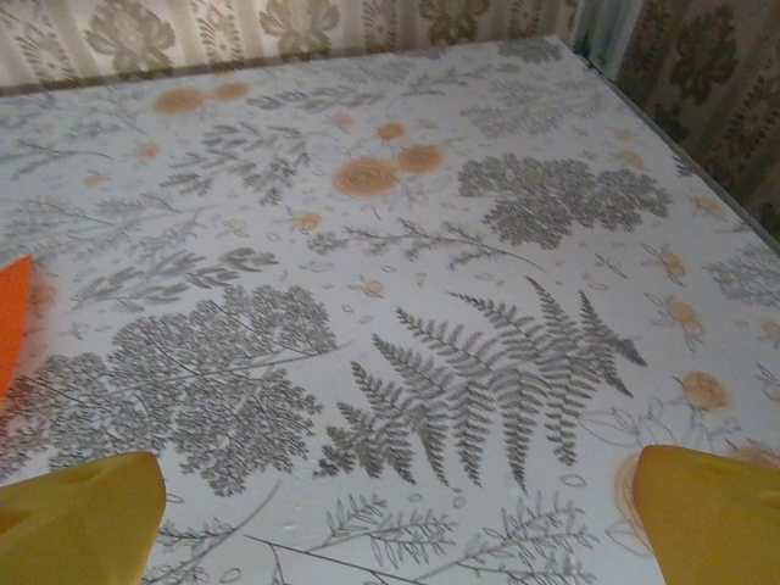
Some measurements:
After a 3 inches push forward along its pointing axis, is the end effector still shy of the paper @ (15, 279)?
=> Yes
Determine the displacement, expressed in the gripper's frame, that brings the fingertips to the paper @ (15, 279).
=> Left by 19.9 centimeters, down by 2.7 centimeters and forward by 16.0 centimeters
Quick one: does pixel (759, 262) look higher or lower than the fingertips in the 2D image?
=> Higher
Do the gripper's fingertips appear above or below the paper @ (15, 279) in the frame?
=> Below
